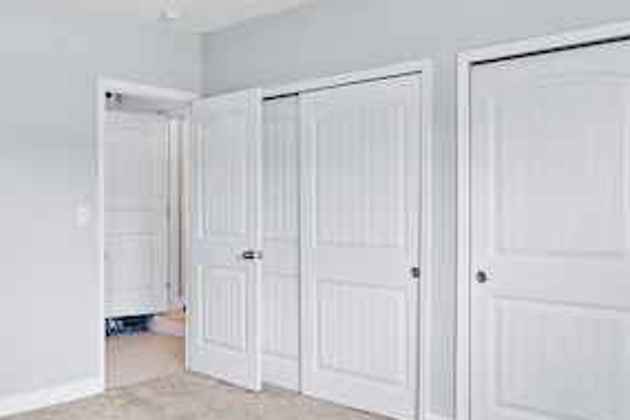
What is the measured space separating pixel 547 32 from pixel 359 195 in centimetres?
136

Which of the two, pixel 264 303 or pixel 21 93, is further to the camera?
pixel 264 303

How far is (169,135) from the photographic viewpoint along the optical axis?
636 centimetres

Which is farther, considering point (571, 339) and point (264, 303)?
point (264, 303)

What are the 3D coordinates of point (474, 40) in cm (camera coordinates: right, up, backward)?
(82, 89, -327)

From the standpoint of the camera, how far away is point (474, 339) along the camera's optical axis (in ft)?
10.8

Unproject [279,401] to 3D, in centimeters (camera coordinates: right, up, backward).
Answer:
(-24, -122, -390)

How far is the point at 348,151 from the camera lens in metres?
3.80

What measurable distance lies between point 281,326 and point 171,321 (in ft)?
7.67

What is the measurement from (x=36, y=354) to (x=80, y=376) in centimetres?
35

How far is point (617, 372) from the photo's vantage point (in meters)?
2.88

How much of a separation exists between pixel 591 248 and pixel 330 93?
5.79 ft

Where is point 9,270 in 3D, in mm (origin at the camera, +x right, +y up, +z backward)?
(-1848, -366, -3596)

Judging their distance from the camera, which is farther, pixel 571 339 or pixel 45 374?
pixel 45 374

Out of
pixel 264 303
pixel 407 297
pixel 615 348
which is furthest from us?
pixel 264 303

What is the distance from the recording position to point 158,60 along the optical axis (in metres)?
4.41

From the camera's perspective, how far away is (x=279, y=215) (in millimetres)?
4188

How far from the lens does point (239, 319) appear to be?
4.23 m

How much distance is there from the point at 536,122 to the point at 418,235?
865 mm

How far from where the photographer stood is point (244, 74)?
4.40m

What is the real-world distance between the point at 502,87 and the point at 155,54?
97.8 inches

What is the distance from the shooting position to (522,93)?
314 centimetres

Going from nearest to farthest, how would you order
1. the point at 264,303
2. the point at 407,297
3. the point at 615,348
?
the point at 615,348 < the point at 407,297 < the point at 264,303
